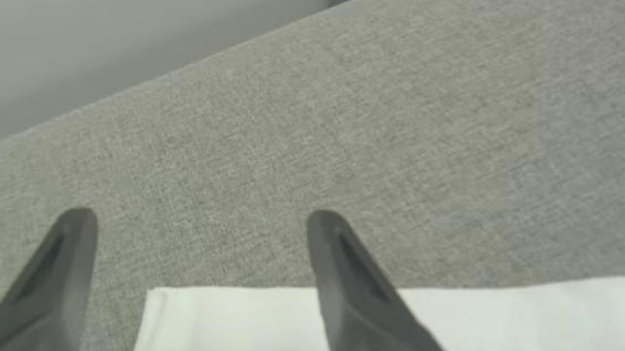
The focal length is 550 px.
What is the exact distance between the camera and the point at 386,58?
21.2 cm

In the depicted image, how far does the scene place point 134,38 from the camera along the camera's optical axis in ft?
1.649

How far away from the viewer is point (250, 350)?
0.152m

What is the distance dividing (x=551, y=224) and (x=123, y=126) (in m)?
0.148

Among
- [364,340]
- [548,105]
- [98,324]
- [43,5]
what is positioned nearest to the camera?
[364,340]

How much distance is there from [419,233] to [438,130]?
0.039 metres

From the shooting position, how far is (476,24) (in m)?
0.219

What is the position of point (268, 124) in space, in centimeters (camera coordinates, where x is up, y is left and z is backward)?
(1.8, 1.6, -19.9)

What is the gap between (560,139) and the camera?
184 mm

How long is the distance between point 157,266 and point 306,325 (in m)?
0.051

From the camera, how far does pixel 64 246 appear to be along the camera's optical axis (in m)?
0.086

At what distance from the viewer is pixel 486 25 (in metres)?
0.217

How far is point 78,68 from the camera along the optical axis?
0.504m

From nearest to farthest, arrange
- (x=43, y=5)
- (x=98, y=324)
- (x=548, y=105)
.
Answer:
(x=98, y=324) → (x=548, y=105) → (x=43, y=5)

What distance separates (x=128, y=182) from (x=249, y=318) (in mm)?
70

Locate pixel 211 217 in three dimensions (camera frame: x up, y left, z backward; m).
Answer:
(-0.014, 0.033, -0.179)

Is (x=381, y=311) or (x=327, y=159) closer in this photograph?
(x=381, y=311)

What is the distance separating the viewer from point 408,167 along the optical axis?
0.601ft

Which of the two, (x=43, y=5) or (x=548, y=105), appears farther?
(x=43, y=5)

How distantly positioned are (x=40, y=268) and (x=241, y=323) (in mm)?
83

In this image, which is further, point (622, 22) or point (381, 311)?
point (622, 22)

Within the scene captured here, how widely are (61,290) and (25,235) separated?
4.76 inches

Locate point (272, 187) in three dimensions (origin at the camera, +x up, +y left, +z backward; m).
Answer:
(-0.004, 0.013, -0.184)
